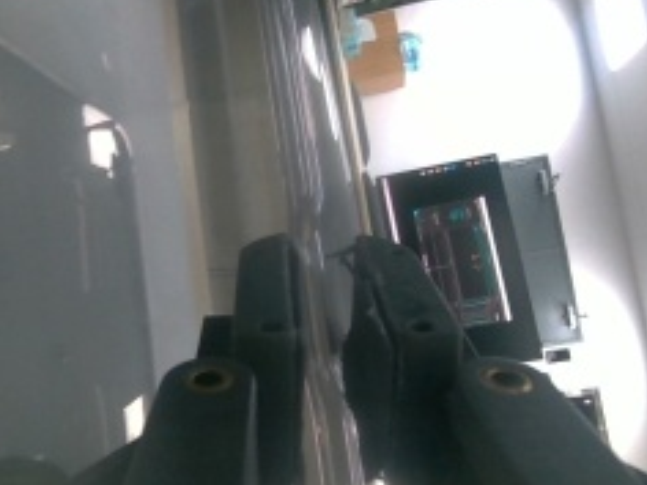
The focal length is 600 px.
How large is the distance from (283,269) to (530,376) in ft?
0.122

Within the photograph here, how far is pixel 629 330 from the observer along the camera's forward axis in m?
3.941

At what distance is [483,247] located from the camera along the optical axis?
1757 mm

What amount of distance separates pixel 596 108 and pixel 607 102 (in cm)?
6.8

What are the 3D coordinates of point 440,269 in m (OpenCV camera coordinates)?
(0.332, 0.080, 1.765)

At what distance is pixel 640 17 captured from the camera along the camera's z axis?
351.0 cm

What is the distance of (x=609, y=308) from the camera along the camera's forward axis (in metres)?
3.954

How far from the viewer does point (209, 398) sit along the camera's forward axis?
66 mm

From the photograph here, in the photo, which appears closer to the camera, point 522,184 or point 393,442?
point 393,442

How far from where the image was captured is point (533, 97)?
401.3 centimetres

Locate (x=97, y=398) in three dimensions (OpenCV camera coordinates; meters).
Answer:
(-0.090, 0.062, 0.229)

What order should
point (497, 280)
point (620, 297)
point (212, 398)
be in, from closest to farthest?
1. point (212, 398)
2. point (497, 280)
3. point (620, 297)

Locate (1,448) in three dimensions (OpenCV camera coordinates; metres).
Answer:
(-0.098, 0.063, 0.172)

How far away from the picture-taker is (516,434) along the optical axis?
0.063 m

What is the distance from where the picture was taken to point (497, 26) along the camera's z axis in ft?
13.262

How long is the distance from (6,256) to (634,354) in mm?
4332

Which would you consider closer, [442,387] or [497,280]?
[442,387]

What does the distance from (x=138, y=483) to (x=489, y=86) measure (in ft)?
13.959

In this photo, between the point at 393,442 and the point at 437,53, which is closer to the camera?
the point at 393,442

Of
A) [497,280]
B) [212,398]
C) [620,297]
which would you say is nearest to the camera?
[212,398]

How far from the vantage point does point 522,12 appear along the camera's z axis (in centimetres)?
404.0

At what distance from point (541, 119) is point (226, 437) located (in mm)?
4269

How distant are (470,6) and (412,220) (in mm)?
2803
